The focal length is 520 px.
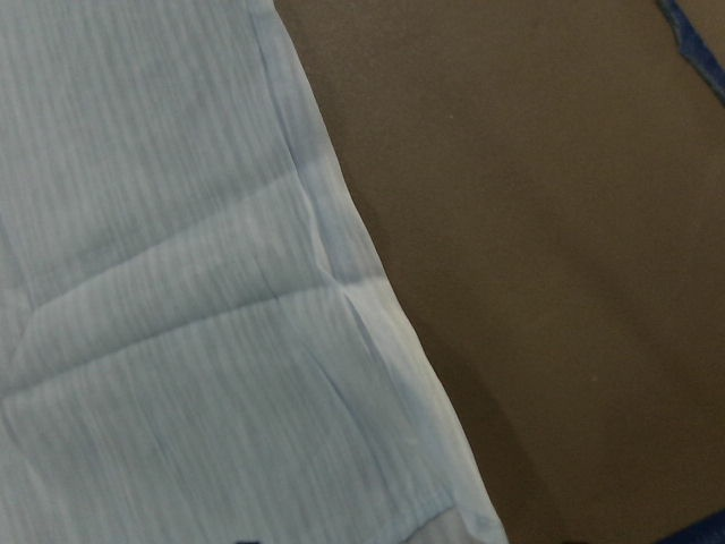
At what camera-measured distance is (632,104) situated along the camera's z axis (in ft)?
0.609

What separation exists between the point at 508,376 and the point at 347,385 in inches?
2.11

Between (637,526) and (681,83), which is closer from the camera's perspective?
(637,526)

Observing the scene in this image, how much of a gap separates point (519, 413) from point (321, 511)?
0.072 m

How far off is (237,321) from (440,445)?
8.1 centimetres

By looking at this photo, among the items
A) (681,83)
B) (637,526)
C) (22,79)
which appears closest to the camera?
(637,526)

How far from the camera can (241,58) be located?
0.656 ft

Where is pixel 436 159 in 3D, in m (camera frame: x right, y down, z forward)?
(0.026, -0.040, 0.189)

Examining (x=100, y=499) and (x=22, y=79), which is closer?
(x=100, y=499)

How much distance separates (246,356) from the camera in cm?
18.1

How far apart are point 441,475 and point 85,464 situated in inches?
4.76

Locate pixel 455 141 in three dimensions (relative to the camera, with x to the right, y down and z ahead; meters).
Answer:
(0.033, -0.047, 0.189)

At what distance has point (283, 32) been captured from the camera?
0.658 feet

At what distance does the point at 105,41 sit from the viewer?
0.677ft

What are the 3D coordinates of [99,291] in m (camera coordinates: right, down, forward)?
(-0.095, 0.008, 0.189)

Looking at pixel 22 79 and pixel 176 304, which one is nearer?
pixel 176 304

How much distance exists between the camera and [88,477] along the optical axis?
17.8cm

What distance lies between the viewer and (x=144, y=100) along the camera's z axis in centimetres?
20.0

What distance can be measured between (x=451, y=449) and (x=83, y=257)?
147 mm

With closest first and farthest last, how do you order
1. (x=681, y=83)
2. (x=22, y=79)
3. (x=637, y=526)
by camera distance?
1. (x=637, y=526)
2. (x=681, y=83)
3. (x=22, y=79)

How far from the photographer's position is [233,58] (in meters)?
0.200

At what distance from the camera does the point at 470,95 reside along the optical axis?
19.2 centimetres

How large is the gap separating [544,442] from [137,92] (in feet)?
0.636
